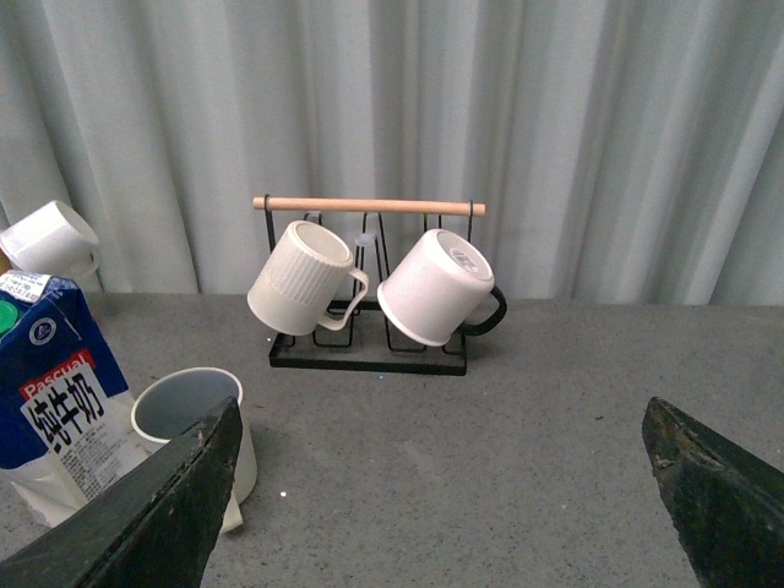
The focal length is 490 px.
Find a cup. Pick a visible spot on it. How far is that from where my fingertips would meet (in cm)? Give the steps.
Where the fingertips would meet: pixel (431, 409), depth ≈ 10.0 cm
Cup: pixel (309, 263), depth ≈ 47.2 cm
Ahead = object depth − fingertip depth = 47.2 − 10.0 = 37.2 cm
Right of the fingertips ≈ -8.8 cm
Down from the fingertips ≈ -5.7 cm
Distance = √(ahead² + right² + down²) = √(37.2² + (-8.8)² + (-5.7)²) = 38.6 cm
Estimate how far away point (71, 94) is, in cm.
55.0
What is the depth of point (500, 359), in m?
0.577
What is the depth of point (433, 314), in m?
0.477
